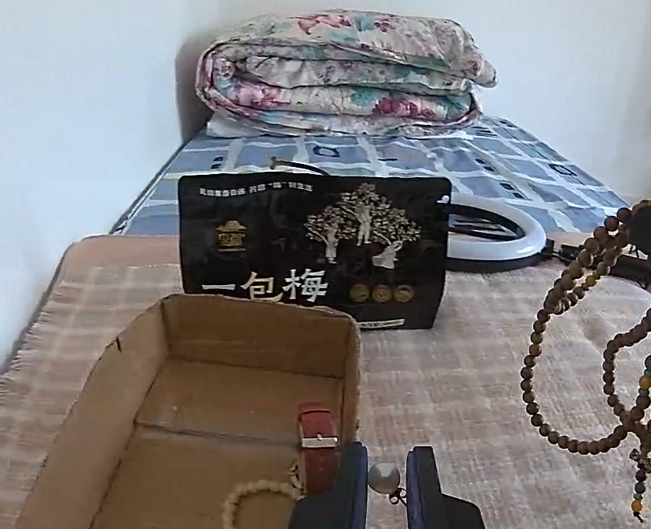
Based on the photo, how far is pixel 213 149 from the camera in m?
1.067

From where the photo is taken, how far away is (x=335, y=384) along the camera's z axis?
37.0cm

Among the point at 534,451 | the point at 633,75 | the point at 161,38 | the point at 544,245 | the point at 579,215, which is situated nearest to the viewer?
the point at 534,451

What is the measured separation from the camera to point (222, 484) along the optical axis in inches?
11.07

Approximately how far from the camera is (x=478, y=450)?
0.313 meters

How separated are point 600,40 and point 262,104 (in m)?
1.325

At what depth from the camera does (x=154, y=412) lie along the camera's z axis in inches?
12.98

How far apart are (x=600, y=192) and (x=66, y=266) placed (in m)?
1.025

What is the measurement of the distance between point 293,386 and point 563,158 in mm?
1119

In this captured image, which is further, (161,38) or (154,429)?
(161,38)

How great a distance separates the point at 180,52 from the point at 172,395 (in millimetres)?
967

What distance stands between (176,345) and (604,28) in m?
1.858

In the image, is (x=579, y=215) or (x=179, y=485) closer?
(x=179, y=485)

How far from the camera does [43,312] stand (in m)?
0.445

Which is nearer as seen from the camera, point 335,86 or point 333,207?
point 333,207

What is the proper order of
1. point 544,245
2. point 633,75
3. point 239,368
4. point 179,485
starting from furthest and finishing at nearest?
point 633,75
point 544,245
point 239,368
point 179,485

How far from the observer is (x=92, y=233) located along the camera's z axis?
2.063 feet

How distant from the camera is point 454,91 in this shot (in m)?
1.132

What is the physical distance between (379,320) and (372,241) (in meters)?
0.074

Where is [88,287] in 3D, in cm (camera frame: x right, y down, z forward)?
(-26.9, 1.7, 49.7)

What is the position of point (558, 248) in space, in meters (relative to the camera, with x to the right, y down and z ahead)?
(0.314, -0.030, 0.599)

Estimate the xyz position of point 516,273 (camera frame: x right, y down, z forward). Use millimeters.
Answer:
(230, 6, 548)

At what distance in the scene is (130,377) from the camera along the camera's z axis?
0.327 metres
